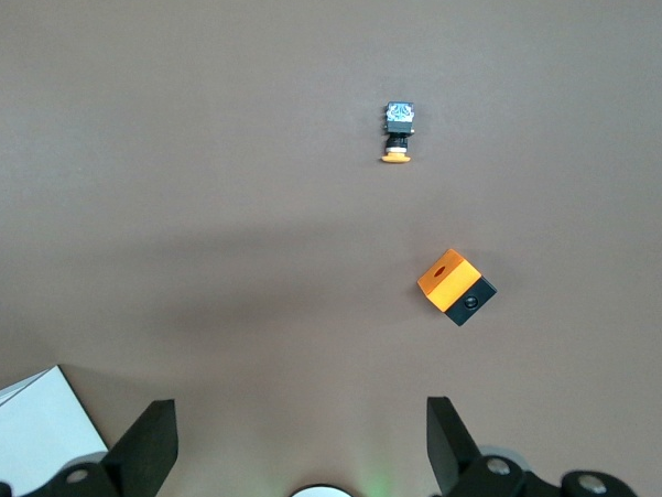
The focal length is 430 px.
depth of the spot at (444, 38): 22.3 in
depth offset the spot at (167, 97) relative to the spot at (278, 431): -4.1 in
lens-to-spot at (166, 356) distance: 26.3 in
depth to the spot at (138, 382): 26.7 in
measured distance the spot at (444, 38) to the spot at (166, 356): 24.3 in
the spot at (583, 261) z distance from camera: 24.7 in
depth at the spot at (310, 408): 26.9 in
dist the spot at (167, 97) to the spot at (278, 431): 21.2 in
